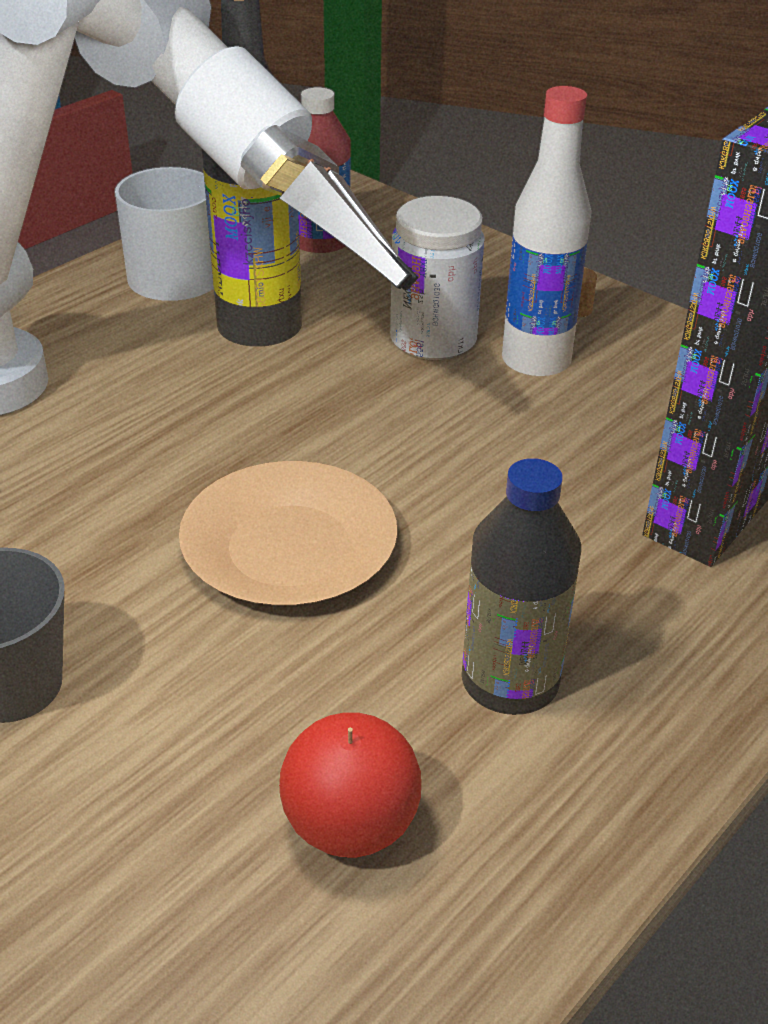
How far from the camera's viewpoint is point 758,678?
0.773 metres

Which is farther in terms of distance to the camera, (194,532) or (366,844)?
(194,532)

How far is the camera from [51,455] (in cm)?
93.7

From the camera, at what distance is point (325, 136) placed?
111.9 centimetres

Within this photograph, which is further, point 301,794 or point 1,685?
point 1,685

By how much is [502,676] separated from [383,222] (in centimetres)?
64.8

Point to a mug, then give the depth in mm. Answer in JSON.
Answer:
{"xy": [165, 236], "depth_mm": 1073}

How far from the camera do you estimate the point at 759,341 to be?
0.734 meters

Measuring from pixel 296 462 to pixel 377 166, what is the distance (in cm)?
251.7

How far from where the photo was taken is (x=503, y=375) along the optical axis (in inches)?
40.52

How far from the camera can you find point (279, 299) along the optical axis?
103.5 cm

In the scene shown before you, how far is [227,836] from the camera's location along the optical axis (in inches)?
26.67

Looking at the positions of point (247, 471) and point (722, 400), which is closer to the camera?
point (722, 400)

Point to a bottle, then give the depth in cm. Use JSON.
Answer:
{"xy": [549, 245], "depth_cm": 95.1}

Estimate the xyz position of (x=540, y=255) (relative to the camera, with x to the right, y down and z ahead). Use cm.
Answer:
(12.3, -20.2, 95.8)

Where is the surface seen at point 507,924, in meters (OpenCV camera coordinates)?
(0.065, 0.217, 0.639)

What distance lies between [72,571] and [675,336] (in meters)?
0.567

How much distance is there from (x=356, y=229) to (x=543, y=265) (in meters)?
0.214

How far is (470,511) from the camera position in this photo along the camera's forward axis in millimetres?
893
